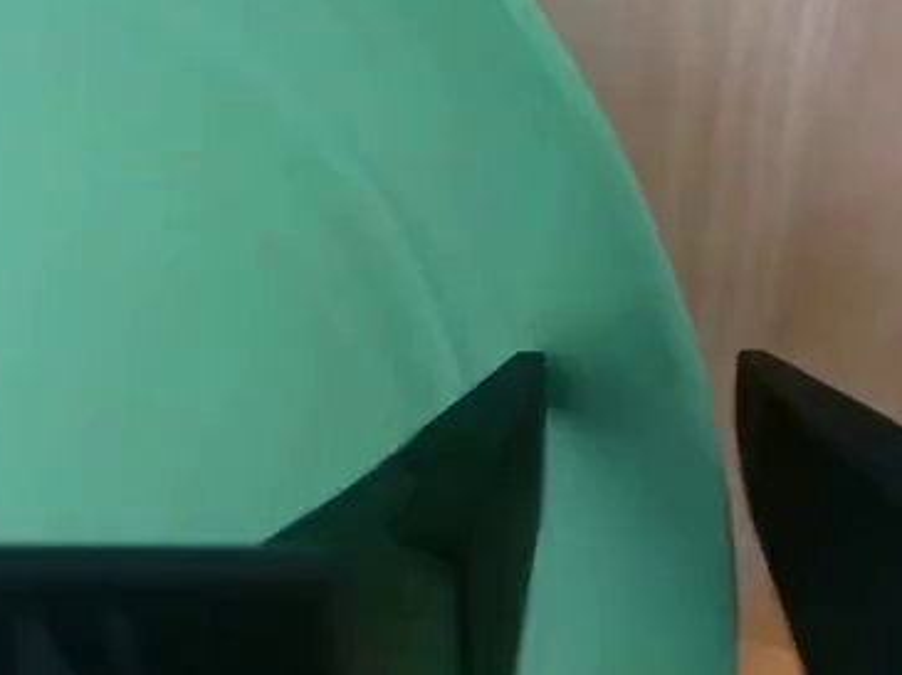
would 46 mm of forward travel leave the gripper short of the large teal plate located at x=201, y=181 No
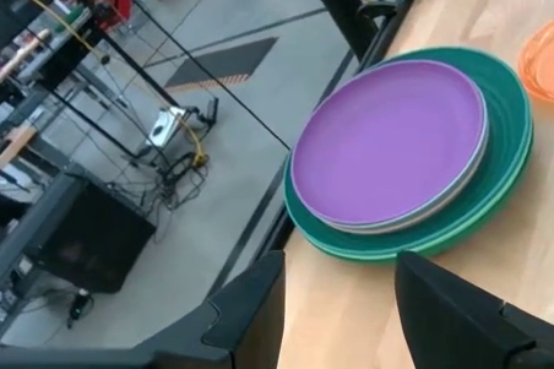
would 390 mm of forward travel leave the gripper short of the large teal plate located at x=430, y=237 No
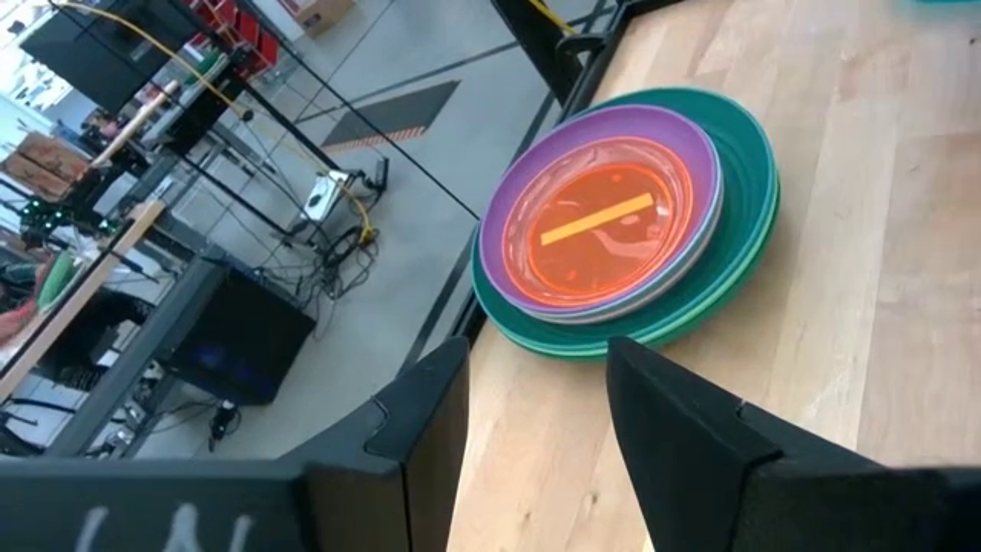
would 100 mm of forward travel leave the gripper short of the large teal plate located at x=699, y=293 Yes
